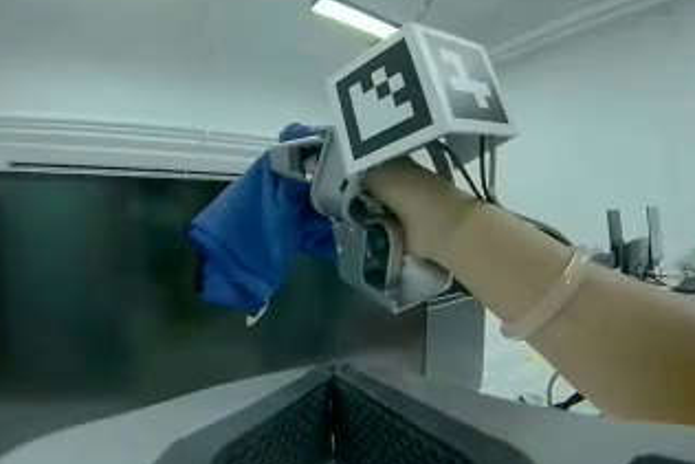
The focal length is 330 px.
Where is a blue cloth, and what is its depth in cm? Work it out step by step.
Pixel: (251, 234)
Endpoints: (220, 194), (284, 281)
Apparent size = √((284 - 220)² + (281 - 194)²) = 108 px
True size ≈ 9.5 cm
Depth = focal length × true size / apparent size = 330 × 9.5 / 108 = 29.0 cm
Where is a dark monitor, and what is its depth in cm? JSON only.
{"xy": [40, 304], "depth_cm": 22.0}
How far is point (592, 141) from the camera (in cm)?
232.6
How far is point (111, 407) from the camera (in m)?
0.243
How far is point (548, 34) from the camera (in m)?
2.419
